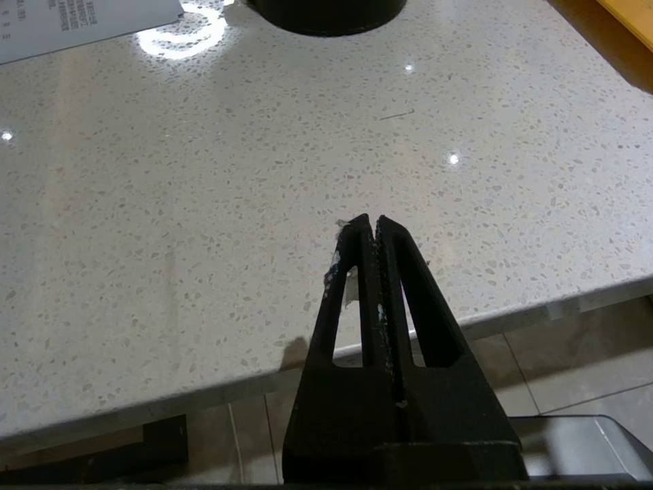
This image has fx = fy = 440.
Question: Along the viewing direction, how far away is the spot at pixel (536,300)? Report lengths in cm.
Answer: 22.4 cm

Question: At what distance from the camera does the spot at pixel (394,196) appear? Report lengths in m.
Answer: 0.260 m

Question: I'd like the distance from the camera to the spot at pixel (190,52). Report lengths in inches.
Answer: 13.2 in

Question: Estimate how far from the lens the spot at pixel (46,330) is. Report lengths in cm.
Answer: 22.3 cm

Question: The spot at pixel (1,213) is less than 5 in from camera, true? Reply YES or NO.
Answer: NO

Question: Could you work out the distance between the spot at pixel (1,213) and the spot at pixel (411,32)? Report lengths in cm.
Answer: 31.1 cm

